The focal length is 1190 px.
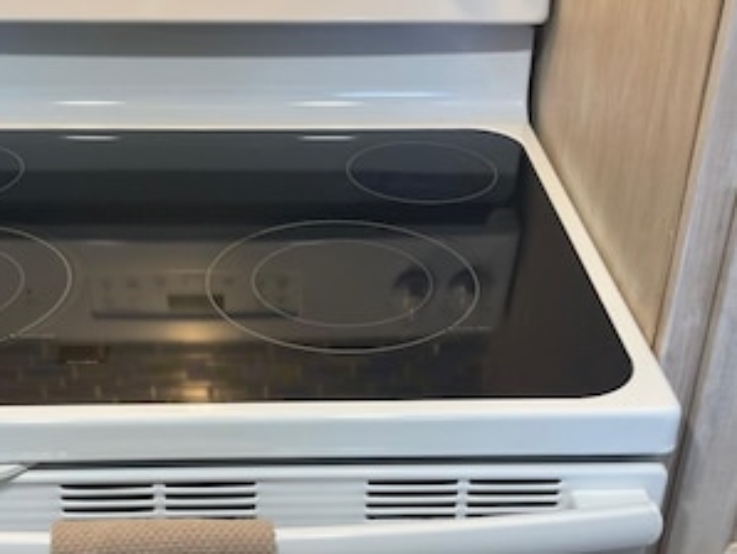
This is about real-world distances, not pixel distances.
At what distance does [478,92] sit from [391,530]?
0.62 m

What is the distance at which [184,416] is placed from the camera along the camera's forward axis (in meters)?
0.78

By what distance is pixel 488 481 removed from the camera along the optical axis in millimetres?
828

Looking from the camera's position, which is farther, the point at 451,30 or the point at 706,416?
the point at 451,30

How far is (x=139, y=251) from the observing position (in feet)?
3.34

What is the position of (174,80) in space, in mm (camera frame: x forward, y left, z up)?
(1252, 203, 204)

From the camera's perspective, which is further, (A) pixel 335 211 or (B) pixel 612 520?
(A) pixel 335 211

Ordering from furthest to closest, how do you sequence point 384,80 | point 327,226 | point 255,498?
point 384,80
point 327,226
point 255,498

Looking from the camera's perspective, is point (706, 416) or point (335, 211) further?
point (335, 211)

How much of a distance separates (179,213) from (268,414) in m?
0.35

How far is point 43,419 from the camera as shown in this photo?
766mm

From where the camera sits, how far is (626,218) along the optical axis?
0.97m

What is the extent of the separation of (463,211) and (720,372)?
0.31 m

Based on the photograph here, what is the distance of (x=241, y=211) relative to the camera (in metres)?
1.09

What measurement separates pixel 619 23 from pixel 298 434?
17.8 inches

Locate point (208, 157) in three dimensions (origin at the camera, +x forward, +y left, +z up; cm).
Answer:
(119, 16, 12)

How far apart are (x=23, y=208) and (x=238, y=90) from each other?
0.95 ft

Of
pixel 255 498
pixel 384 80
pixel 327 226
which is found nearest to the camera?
pixel 255 498

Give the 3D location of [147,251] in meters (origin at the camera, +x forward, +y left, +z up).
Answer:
(1.02, 0.19, 0.02)

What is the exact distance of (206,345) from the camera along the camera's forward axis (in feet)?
2.88

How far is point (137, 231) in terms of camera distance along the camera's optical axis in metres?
1.05

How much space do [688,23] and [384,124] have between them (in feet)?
1.57

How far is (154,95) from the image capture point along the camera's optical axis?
125 centimetres
